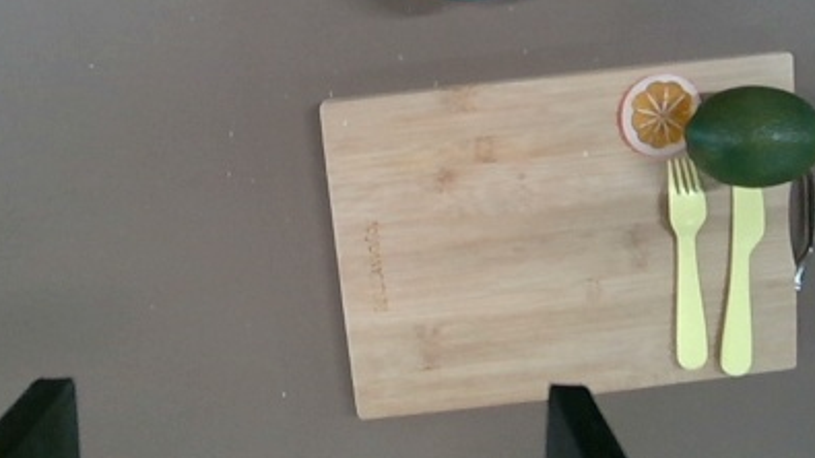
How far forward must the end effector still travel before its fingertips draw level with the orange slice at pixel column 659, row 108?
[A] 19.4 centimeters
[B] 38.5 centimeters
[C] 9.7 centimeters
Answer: B
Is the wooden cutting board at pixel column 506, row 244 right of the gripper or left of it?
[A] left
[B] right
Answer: B
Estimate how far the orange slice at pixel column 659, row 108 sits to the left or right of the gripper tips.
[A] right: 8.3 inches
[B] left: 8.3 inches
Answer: A
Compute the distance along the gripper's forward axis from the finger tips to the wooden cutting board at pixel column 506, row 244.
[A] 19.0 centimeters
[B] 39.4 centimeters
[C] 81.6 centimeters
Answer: B
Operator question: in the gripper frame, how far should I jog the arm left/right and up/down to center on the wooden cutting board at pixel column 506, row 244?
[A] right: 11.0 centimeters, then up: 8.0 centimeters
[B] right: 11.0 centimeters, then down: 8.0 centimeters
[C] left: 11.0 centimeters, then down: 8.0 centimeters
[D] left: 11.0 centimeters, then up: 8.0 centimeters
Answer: B
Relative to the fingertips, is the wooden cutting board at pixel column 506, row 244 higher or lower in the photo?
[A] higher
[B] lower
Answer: A
